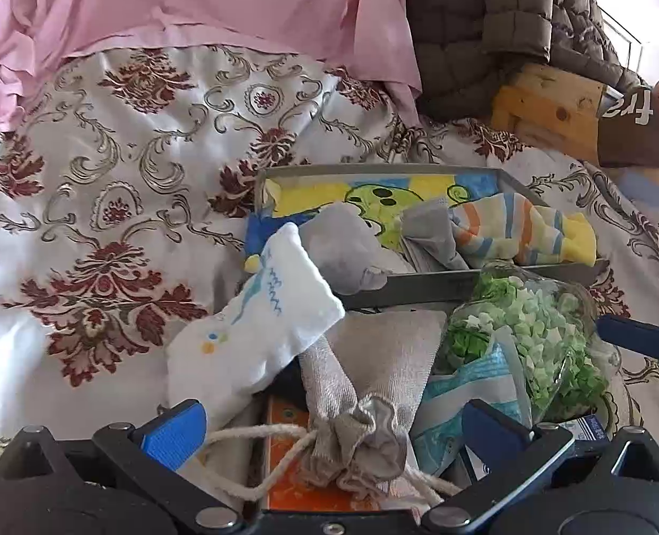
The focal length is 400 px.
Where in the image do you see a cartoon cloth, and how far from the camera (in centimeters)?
(382, 193), 52.0 centimeters

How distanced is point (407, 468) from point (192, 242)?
0.323m

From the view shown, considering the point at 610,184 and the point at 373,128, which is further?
the point at 373,128

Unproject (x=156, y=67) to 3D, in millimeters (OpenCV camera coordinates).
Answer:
(-289, -343, 564)

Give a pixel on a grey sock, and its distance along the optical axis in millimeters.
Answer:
(344,249), 301 millimeters

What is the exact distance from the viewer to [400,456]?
0.140 metres

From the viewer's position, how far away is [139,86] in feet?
1.763

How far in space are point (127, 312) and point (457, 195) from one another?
1.443 feet

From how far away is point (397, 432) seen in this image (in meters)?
0.142

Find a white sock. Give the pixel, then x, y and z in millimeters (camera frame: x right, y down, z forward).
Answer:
[254,328], at (-35, 28, 183)

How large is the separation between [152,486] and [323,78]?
672 millimetres

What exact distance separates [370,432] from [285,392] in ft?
0.199

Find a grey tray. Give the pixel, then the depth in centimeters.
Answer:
[435,283], 32.7 centimeters

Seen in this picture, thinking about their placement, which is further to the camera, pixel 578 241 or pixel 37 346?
pixel 578 241

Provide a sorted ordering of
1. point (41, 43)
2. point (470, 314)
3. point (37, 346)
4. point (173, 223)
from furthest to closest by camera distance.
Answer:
point (41, 43) → point (173, 223) → point (470, 314) → point (37, 346)

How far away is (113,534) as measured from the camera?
0.149 ft

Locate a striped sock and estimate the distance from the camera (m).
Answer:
(520, 228), 0.360 m

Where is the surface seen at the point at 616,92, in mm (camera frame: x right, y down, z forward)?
(499, -326, 517)

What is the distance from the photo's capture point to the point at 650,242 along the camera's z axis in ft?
1.203

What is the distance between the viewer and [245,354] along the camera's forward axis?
17.9cm

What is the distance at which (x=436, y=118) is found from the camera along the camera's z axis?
2.549 ft

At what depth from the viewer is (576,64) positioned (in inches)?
25.34

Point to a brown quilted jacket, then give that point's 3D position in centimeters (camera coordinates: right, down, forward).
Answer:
(499, 20), at (31.6, -47.9, 60.1)
